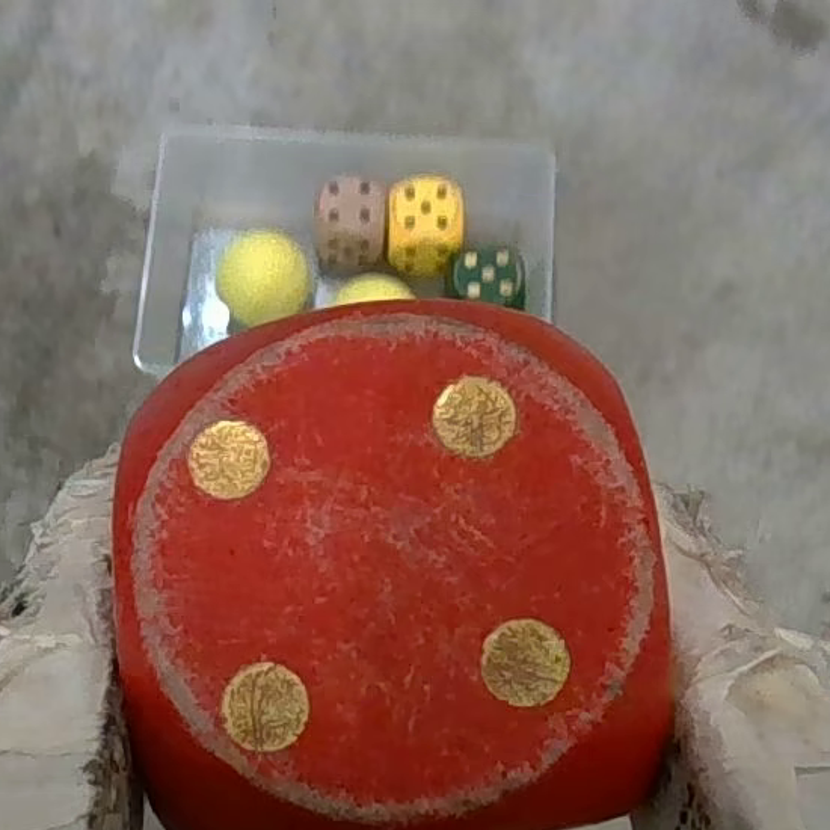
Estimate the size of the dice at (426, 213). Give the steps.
True size: about 6.8 cm
Opposite edges: (426, 175), (426, 276)
Apparent size = 276 - 175 = 101 px
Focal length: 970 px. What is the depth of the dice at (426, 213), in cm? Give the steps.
Depth = focal length * true size / apparent size = 970 * 6.8 / 101 = 65.3 cm
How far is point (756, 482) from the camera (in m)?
0.67
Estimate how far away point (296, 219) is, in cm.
72.0
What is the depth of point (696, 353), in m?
0.69
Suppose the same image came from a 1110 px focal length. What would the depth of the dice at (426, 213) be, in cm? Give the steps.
Depth = focal length * true size / apparent size = 1110 * 6.8 / 101 = 74.7 cm
